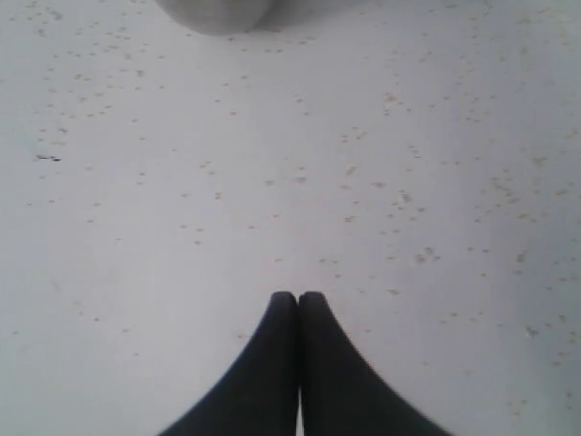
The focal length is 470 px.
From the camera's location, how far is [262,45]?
0.255m

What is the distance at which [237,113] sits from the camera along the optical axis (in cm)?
25.2

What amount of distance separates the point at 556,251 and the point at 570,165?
0.145 feet

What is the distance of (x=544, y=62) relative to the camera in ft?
0.800

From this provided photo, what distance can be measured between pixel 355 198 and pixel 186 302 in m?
0.102

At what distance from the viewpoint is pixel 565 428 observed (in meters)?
0.227

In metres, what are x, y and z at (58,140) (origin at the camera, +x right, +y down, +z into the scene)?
(-0.126, -0.042, 0.256)

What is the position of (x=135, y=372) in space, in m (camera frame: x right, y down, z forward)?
(-0.078, 0.078, 0.242)

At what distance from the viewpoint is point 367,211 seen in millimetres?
243

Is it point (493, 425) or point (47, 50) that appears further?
point (47, 50)

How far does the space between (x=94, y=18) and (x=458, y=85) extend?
0.202m

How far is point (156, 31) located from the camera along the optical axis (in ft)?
0.849

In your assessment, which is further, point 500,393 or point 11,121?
point 11,121

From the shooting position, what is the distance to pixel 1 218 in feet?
0.833

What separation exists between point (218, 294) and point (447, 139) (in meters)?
0.143

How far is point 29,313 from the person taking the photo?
0.248m

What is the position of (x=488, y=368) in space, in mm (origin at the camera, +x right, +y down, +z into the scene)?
(96, 72, 232)

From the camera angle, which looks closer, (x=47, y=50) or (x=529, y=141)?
(x=529, y=141)

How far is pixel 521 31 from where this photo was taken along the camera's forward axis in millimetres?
246

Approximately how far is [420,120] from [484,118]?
1.25 inches

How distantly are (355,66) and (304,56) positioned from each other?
28 mm
